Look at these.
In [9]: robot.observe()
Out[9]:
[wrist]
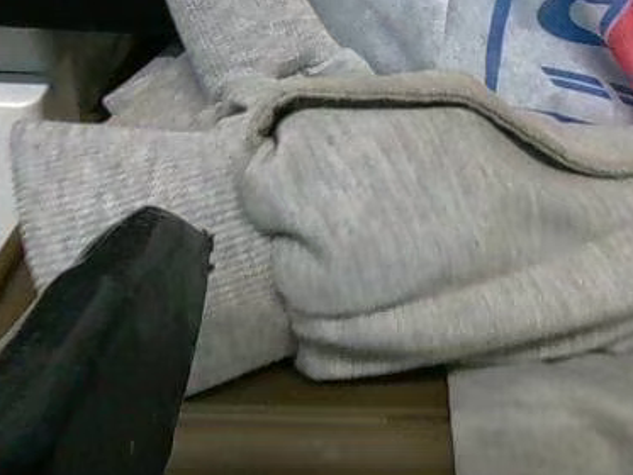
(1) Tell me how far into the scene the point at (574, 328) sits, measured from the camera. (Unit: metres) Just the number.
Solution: 0.160
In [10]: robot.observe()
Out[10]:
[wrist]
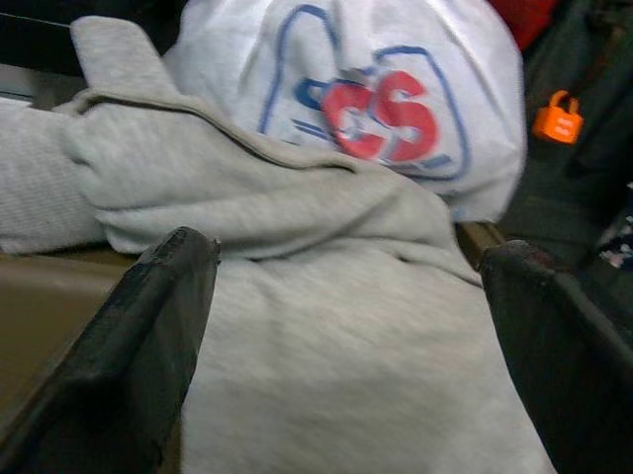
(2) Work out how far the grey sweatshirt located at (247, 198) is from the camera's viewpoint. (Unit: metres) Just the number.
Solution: 0.192
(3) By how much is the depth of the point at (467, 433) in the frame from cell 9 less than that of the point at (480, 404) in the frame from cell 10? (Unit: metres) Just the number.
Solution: 0.033
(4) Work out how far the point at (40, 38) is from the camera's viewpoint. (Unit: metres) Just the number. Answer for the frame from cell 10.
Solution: 0.245
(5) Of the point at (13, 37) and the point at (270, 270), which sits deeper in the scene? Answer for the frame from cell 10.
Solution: point at (13, 37)
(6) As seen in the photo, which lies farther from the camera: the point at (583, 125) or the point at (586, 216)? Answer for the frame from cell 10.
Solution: point at (586, 216)
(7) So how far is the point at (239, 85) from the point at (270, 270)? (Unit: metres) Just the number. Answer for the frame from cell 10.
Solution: 0.136
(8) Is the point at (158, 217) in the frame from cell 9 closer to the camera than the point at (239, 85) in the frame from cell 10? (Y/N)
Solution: Y
